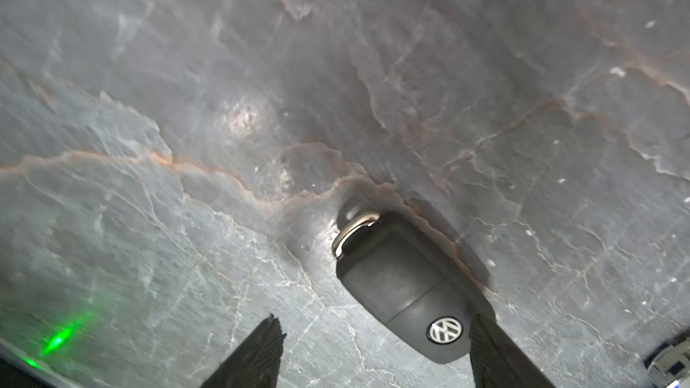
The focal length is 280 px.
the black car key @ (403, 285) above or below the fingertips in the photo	Above.
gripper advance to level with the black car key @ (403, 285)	0.010 m.
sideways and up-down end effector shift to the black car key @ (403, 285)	Right: 0.010 m, up: 0.012 m.
